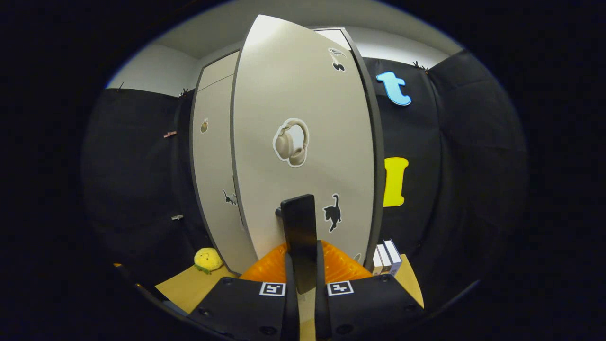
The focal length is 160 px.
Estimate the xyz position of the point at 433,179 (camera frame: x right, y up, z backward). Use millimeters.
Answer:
(540, -26, -456)

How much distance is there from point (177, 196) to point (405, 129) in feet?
3.692

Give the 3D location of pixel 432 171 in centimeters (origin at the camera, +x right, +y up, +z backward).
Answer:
(52.9, 1.2, -45.3)

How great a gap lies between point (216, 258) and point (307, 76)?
561mm

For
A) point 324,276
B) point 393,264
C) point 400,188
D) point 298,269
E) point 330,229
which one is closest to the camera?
point 324,276

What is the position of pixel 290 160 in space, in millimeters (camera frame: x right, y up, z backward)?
(-12, 14, -137)

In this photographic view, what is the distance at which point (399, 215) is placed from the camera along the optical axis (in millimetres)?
491

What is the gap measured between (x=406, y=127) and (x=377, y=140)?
0.392 metres

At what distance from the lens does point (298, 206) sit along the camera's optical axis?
0.116 metres

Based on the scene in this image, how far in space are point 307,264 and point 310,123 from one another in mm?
155

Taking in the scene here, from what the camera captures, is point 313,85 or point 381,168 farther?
point 381,168

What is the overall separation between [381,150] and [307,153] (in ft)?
0.423

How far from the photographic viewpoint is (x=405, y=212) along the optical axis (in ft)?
1.600

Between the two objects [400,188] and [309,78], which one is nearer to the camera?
[309,78]

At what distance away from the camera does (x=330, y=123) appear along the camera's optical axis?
0.509ft

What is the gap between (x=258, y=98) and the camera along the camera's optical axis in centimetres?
11.7

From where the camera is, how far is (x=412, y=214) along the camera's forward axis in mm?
486

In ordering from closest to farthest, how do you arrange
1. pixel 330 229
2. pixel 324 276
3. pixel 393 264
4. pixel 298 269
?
pixel 324 276 < pixel 298 269 < pixel 330 229 < pixel 393 264

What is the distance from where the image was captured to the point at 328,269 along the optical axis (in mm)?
86

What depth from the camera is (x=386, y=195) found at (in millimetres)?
482

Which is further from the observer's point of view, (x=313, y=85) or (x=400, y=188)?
(x=400, y=188)

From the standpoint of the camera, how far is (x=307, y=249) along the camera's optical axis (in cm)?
11.7

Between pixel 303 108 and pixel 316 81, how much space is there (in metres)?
0.047
